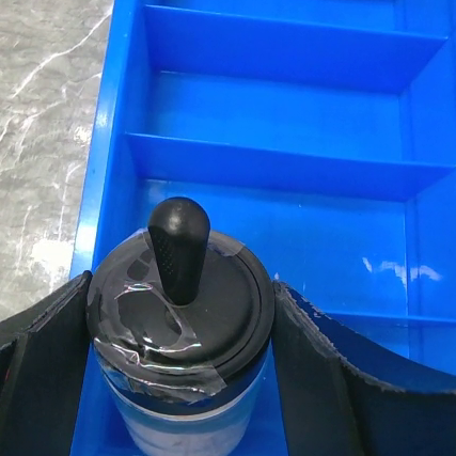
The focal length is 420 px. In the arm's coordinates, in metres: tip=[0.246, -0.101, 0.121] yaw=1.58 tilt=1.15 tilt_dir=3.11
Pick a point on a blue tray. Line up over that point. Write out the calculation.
Blue tray: pixel (327, 112)
Where the gripper would land: (184, 288)
Gap right in the image ≈ 0.102 m
Gap up in the image ≈ 0.141 m
Image right, in the arm's axes = (cos(yaw), sin(yaw)) = (cos(1.58), sin(1.58)) = (-0.009, 1.000)
Image up, in the arm's axes = (-sin(yaw), cos(yaw)) = (-1.000, -0.009)
Move = gap right × image right + gap up × image up = 0.102 × (-0.009, 1.000) + 0.141 × (-1.000, -0.009) = (-0.142, 0.101) m
Target = tip + move = (0.246, -0.101) + (-0.142, 0.101) = (0.104, 0.000) m
Distance to move = √((-0.142)² + 0.101²) = 0.174 m
Lined up already (within 0.02 m)? 0.174 ≥ 0.02, so no
